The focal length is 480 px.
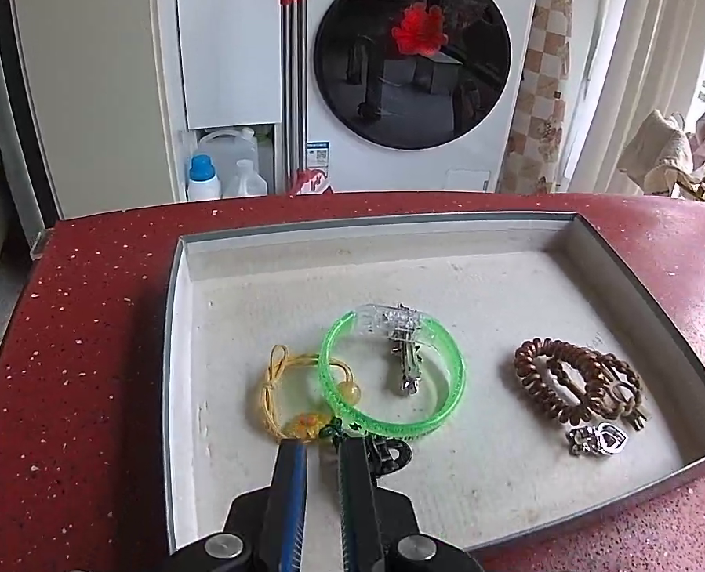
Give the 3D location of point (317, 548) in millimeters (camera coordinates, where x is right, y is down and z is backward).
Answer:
(-13, 109, -180)

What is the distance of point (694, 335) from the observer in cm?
30.3

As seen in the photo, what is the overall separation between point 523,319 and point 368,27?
0.95 m

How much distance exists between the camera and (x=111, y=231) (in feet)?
1.14

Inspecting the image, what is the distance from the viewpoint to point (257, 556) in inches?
2.80

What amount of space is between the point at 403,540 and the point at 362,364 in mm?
183

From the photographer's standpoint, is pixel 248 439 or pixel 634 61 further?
pixel 634 61

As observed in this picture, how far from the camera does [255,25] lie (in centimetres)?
98.7

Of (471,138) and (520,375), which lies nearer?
(520,375)

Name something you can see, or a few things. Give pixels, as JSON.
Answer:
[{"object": "green bangle", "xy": [390, 369]}]

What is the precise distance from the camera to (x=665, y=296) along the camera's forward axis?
336 mm

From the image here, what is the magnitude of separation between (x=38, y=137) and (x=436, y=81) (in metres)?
0.91

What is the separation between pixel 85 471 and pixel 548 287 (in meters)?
0.31

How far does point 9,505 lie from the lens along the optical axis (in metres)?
0.18

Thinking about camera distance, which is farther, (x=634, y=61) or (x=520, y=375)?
(x=634, y=61)

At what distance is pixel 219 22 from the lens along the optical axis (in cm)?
96.4

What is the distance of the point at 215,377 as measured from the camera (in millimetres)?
246

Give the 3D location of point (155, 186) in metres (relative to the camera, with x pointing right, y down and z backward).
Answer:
(-0.381, -0.200, -0.880)
